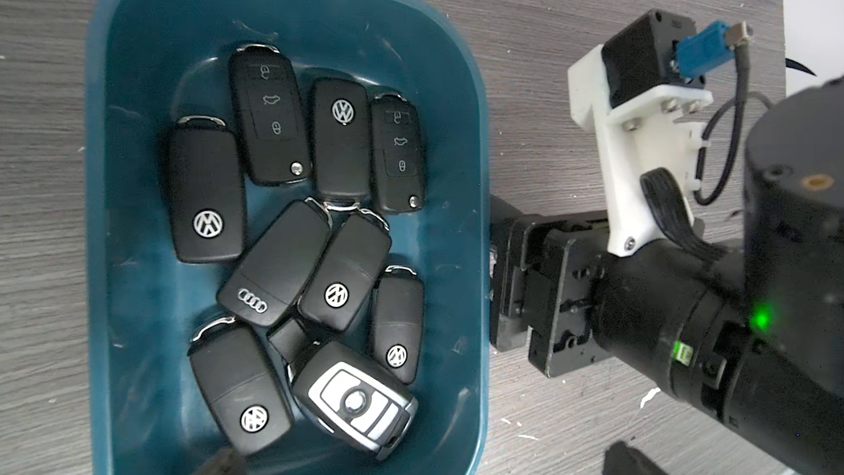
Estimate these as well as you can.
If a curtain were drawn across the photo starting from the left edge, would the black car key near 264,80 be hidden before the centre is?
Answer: yes
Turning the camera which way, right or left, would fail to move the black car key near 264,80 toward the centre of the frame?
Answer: right
